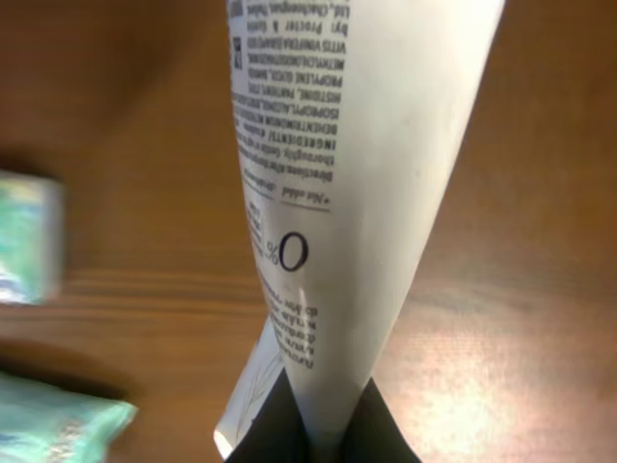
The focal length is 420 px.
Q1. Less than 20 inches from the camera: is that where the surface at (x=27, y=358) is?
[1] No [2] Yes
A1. 2

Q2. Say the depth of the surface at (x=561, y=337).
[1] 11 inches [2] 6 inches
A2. 1

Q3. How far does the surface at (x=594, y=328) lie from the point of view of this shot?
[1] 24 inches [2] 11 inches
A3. 2

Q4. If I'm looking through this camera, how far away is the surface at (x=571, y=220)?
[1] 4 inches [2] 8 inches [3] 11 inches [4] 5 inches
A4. 3

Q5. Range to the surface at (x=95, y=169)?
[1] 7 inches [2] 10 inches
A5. 2

